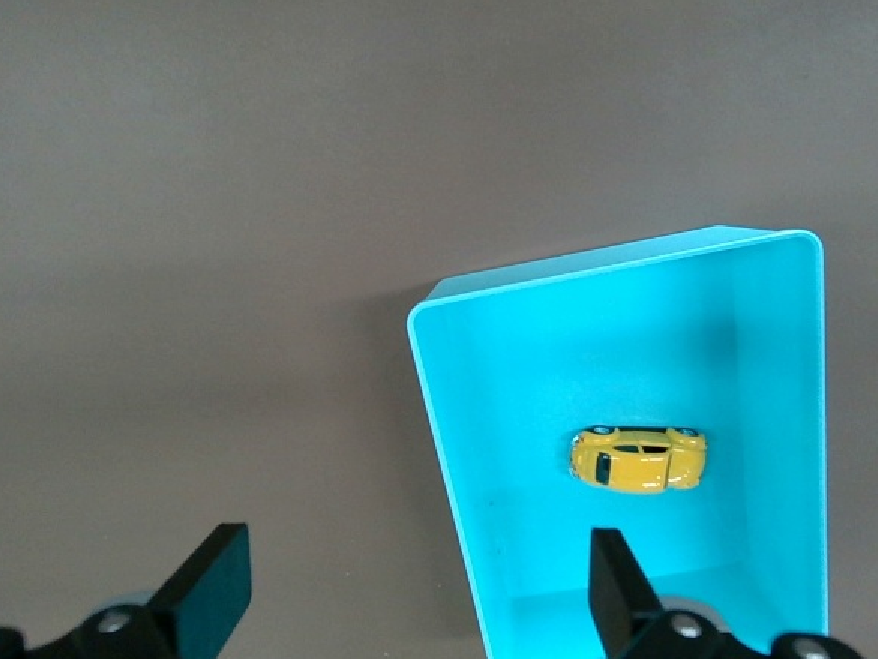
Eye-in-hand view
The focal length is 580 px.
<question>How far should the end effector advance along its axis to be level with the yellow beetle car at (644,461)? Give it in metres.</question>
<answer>~0.270 metres</answer>
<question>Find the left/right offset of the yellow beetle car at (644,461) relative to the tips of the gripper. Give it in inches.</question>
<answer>6.0 inches right</answer>
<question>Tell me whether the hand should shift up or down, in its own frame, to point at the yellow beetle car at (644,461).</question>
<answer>down</answer>
